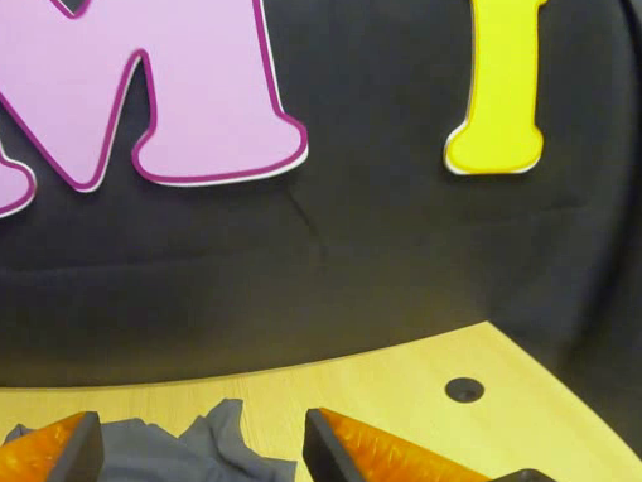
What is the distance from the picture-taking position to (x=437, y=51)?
346 mm

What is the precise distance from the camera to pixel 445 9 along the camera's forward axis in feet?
1.065

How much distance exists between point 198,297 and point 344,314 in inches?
7.35

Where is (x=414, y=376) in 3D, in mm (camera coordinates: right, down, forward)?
(137, 200, 514)

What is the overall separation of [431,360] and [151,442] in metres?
0.387

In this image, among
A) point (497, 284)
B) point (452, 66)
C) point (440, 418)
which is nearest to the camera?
point (452, 66)

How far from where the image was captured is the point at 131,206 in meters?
0.325

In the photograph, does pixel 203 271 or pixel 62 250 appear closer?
pixel 62 250

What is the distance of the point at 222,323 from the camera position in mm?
443

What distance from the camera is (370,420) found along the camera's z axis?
44.1cm

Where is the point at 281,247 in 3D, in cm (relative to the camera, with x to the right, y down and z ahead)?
(-3.9, 0.8, 40.5)

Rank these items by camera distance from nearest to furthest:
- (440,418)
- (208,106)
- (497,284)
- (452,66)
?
(208,106)
(452,66)
(440,418)
(497,284)

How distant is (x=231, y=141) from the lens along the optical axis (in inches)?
12.83

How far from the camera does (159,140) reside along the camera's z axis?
30.4 cm

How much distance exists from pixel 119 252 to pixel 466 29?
43.0cm

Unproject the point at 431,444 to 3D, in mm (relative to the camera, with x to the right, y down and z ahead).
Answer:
(144, 249, 395)

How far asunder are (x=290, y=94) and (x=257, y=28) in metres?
0.069

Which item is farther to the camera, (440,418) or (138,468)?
(440,418)

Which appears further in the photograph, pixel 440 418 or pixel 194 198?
pixel 440 418

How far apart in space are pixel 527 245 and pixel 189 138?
19.12 inches

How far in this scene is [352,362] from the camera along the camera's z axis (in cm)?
54.8

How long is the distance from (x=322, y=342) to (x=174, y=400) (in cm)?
21.2

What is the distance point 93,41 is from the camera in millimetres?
242
